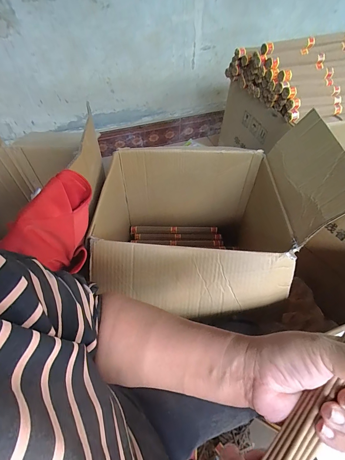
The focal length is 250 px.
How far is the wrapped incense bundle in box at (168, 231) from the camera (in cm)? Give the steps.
Endpoints: (130, 230), (217, 228)
True size ~ 32.6 cm
Size in the image = sqrt((217 - 130)**2 + (230 - 228)**2) = 87 px
Distance = focal length * true size / size in the image = 250 * 32.6 / 87 = 93.7 cm
